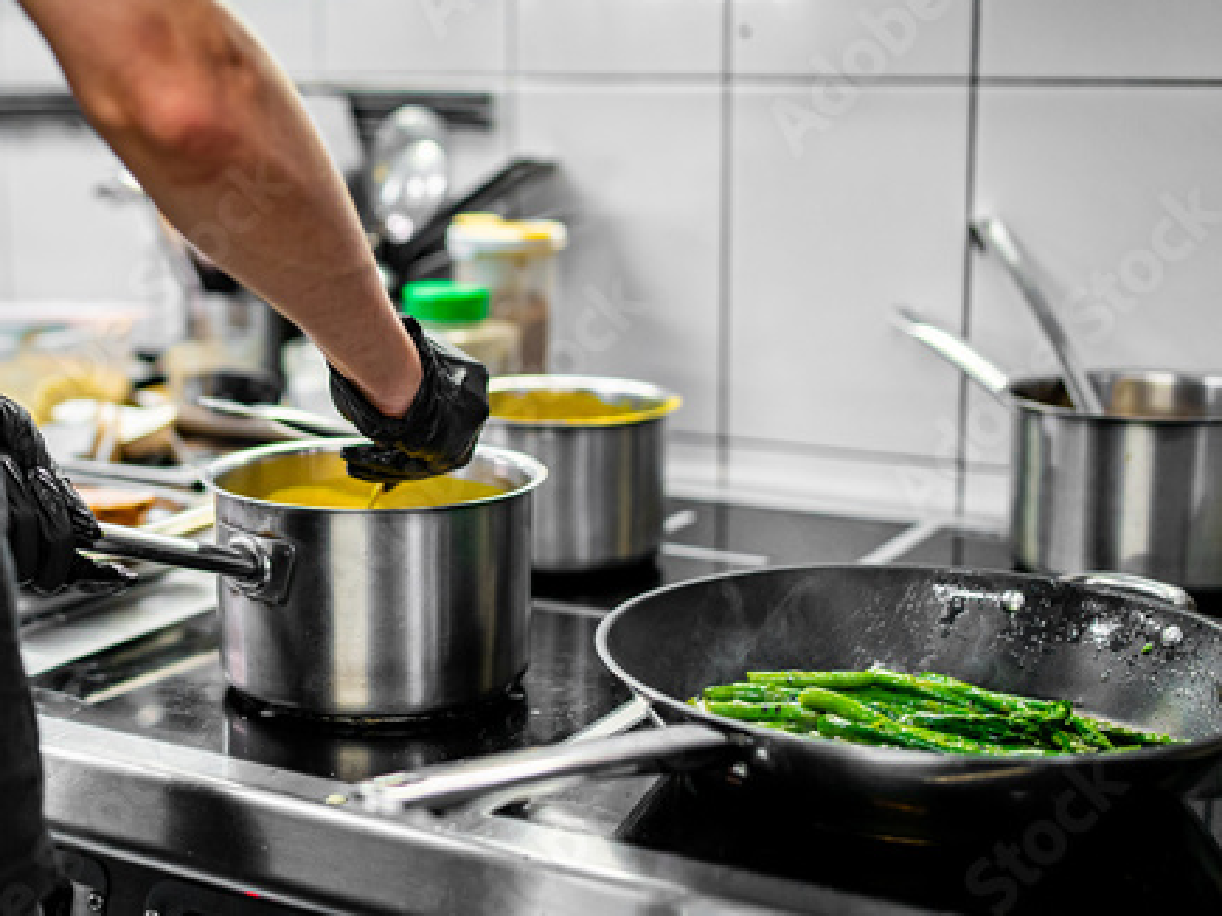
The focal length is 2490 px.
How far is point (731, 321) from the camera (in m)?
2.104
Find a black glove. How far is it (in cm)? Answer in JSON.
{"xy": [46, 509], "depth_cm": 141.7}
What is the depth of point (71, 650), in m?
1.685
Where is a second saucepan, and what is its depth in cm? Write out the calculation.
Position in the image: (588, 465)
Edges: (557, 375), (622, 566)
Size in the image = √((622 − 557)² + (566 − 375)²) = 202 px
Real size ≈ 14.6 cm
Depth = focal length × real size / size in the image = 2490 × 14.6 / 202 = 180.0 cm
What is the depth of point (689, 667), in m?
1.545
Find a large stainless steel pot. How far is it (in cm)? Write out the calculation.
Position in the image: (360, 585)
Edges: (96, 546), (529, 608)
Size in the image = √((529 − 96)² + (608 − 546)²) = 437 px
Real size ≈ 26.6 cm
Depth = focal length × real size / size in the image = 2490 × 26.6 / 437 = 151.6 cm
